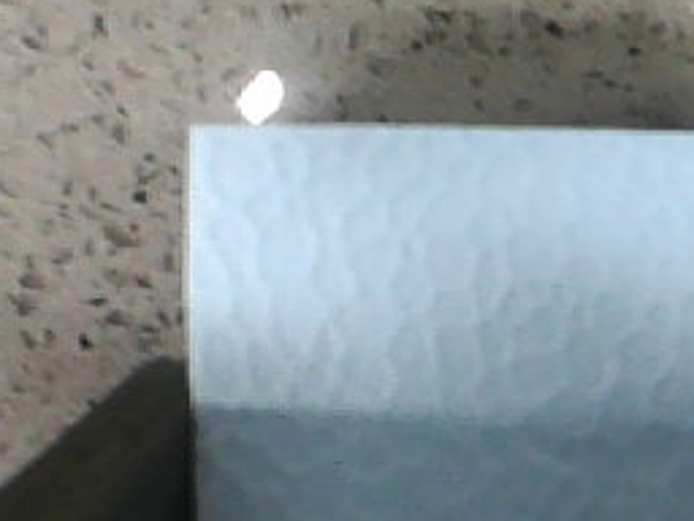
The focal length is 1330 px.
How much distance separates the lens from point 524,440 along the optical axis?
4.34 inches

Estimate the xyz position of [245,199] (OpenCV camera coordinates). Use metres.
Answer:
(-0.008, -0.005, 0.113)

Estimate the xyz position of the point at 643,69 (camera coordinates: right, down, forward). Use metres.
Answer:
(0.039, -0.025, 0.172)

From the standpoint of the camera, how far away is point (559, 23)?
0.566ft

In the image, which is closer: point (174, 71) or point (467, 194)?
point (467, 194)

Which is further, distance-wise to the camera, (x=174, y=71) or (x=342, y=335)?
(x=174, y=71)

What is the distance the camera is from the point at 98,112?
0.18m

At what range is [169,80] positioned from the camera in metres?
0.18

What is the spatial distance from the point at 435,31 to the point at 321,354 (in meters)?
0.07

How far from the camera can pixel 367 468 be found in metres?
0.11

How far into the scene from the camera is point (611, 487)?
110mm

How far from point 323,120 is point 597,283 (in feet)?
0.24

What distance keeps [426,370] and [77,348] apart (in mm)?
79

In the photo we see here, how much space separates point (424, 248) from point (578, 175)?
0.01 metres

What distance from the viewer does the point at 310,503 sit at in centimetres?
11.1

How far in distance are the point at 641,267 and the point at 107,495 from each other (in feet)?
0.15

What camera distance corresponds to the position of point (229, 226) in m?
0.11

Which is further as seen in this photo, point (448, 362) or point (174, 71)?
point (174, 71)

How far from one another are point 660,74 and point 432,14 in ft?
0.10

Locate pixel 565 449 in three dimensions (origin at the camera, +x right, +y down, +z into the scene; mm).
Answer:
(18, 16, 110)

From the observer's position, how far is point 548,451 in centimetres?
11.0
